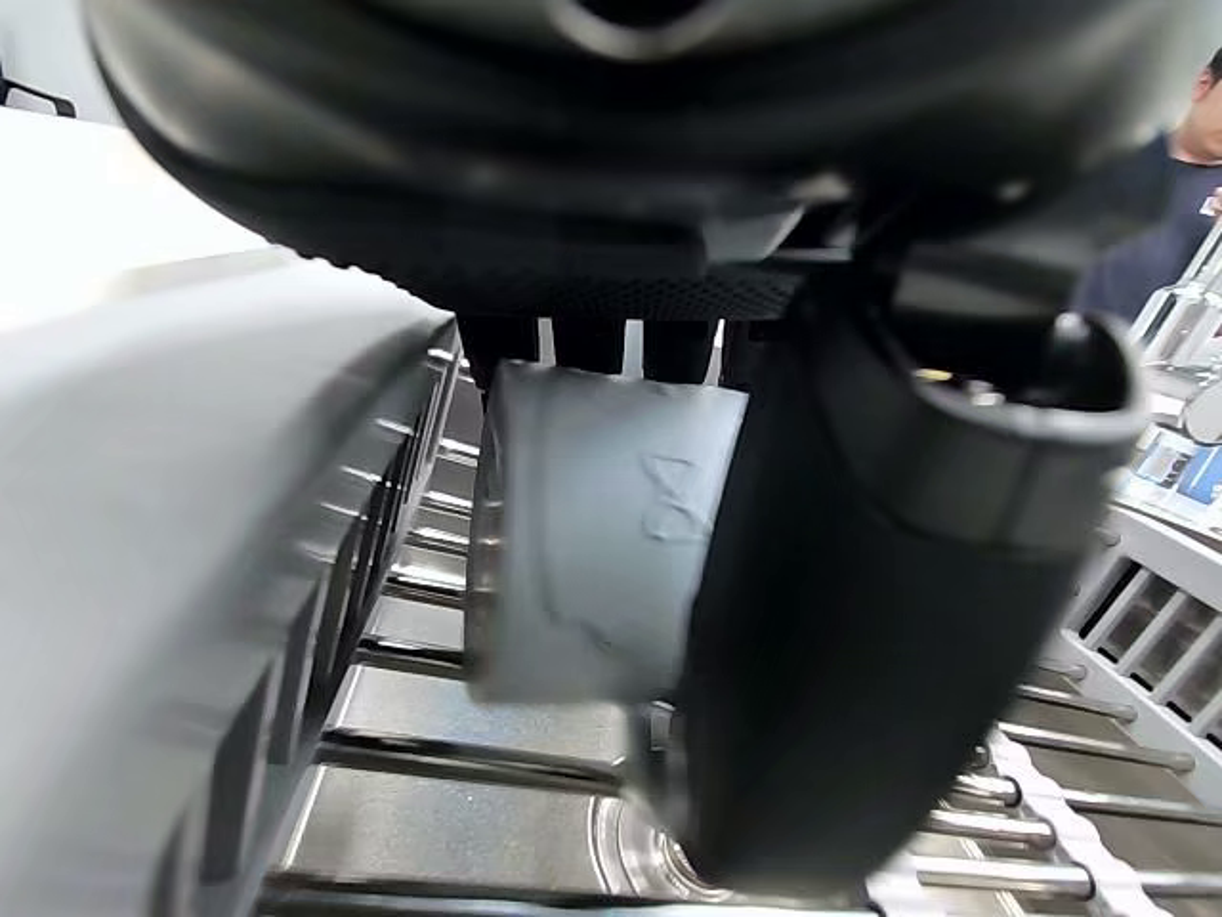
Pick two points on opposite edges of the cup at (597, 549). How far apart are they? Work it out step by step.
Actual span ≈ 5.2 cm
Edge pixels: (578, 704), (619, 376)
Apparent span = √((619 − 578)² + (704 − 376)²) = 331 px
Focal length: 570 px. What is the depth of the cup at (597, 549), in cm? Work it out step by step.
Distance from the camera = focal length × actual span ÷ apparent span = 570 × 5.2 ÷ 331 = 9.0 cm
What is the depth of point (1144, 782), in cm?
20.7
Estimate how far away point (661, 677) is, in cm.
8.4
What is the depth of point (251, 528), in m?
0.07
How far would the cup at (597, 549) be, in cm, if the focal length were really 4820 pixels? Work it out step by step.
Distance from the camera = focal length × actual span ÷ apparent span = 4820 × 5.2 ÷ 331 = 75.7 cm
